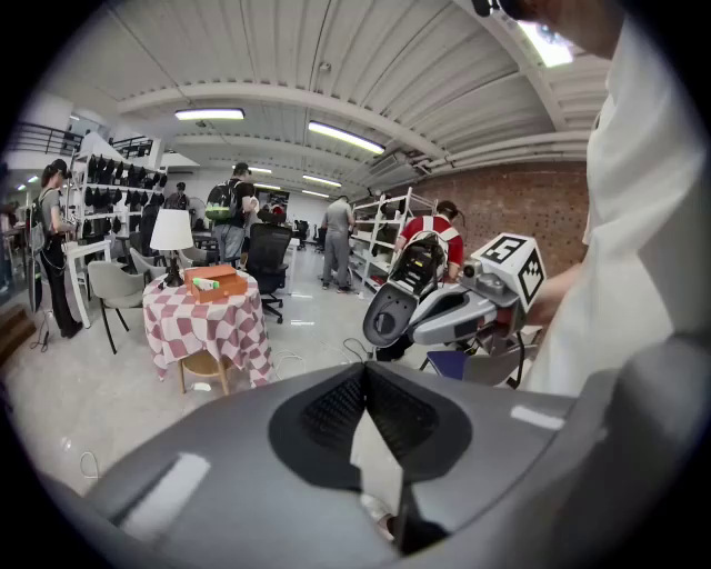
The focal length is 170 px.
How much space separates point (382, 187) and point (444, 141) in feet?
8.19

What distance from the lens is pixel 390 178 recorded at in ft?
12.03

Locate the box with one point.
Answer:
(219, 283)

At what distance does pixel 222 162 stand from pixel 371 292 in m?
5.48

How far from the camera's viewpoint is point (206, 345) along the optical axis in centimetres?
51.9

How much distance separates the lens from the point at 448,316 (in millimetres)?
187

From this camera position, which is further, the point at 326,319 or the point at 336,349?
the point at 326,319

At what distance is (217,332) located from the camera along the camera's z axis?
1.888 ft

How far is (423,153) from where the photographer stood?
2.51 m

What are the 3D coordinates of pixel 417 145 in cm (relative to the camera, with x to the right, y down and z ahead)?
(94.3, -220.3, 213.7)

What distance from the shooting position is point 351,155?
3.40 metres

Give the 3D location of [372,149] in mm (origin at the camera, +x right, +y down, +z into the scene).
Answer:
(243, -2189, 2306)

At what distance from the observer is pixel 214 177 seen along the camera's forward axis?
3.65 metres

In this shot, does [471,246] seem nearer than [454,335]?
No

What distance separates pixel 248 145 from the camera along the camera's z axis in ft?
9.08

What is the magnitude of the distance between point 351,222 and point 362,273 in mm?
1535

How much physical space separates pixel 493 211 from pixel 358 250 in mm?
3129

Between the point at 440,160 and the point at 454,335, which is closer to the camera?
the point at 454,335
